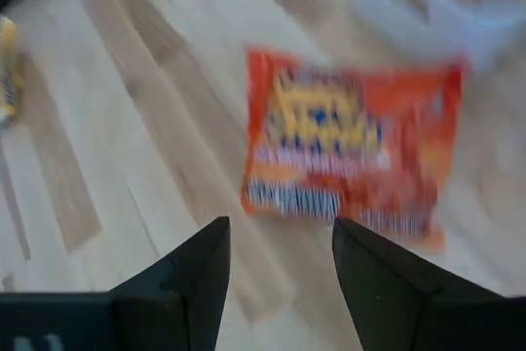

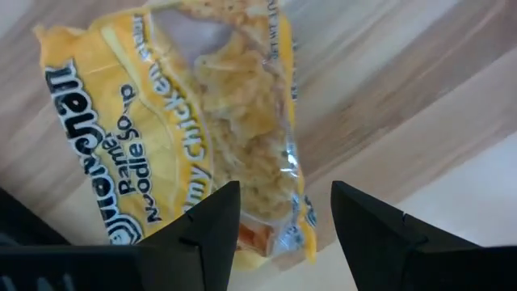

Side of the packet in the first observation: right.
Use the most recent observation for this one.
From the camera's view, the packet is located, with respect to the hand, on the left.
